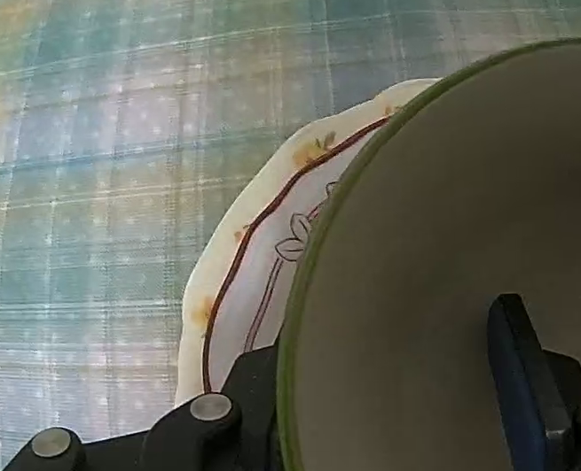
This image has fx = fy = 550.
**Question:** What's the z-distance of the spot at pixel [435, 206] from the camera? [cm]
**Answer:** 9.7 centimeters

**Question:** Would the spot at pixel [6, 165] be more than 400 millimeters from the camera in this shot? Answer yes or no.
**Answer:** No

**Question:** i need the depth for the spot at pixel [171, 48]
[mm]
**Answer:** 258 millimeters

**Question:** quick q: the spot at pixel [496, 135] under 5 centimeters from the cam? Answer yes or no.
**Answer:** No

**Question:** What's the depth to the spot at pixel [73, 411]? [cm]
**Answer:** 21.0 centimeters

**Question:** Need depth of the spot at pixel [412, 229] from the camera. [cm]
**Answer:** 9.6 centimeters

